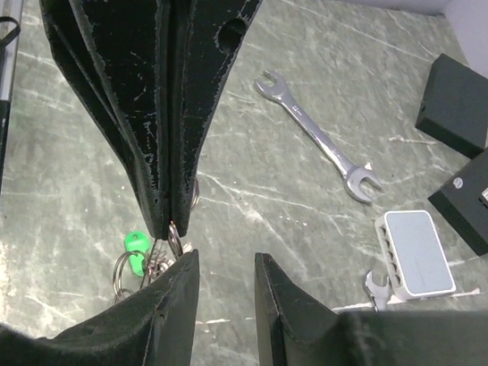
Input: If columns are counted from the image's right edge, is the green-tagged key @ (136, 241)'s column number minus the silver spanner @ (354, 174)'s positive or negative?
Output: positive
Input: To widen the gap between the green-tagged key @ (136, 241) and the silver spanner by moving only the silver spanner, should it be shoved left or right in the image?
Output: right
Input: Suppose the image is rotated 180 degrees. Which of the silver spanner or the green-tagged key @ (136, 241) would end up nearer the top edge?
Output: the green-tagged key
